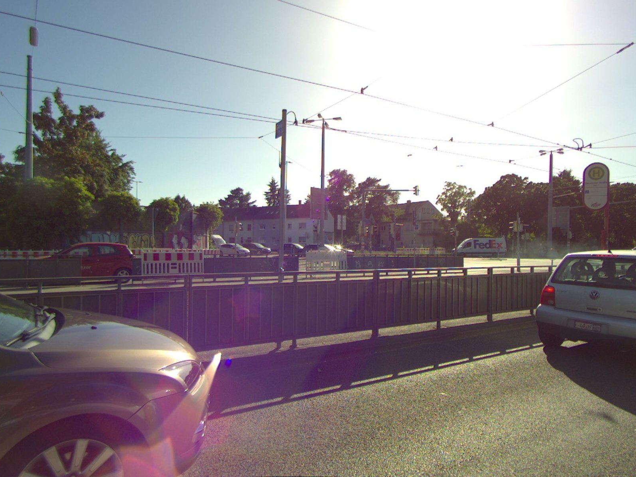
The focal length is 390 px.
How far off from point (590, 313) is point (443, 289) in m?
2.10

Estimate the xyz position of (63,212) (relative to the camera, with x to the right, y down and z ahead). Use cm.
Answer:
(-1322, -130, 1960)

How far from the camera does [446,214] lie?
77.7m

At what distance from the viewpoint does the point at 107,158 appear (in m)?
45.5

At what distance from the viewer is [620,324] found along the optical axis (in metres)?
5.05

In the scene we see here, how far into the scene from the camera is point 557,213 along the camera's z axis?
50570 mm

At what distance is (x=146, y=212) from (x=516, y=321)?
2157cm

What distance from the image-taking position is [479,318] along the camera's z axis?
7401 millimetres

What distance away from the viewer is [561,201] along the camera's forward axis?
200ft

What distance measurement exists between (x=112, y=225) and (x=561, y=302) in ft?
72.1

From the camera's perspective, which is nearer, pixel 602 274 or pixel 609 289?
pixel 609 289

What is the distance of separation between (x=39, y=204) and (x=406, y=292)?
19368 millimetres

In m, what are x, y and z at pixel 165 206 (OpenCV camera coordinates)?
(-9.38, -1.89, 23.61)

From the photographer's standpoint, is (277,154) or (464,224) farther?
(464,224)

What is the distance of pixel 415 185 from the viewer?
3789 centimetres

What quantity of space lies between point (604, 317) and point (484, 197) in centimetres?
6925

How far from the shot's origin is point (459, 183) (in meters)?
74.5

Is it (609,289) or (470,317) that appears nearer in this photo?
(609,289)

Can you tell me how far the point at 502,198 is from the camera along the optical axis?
236ft

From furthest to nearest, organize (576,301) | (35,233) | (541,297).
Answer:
(35,233)
(541,297)
(576,301)

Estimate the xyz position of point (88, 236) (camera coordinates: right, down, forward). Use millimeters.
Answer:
(-12564, -94, 20691)

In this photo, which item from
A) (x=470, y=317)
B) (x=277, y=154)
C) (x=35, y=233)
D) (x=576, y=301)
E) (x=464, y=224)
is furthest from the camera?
(x=464, y=224)

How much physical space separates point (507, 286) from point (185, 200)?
33797 mm
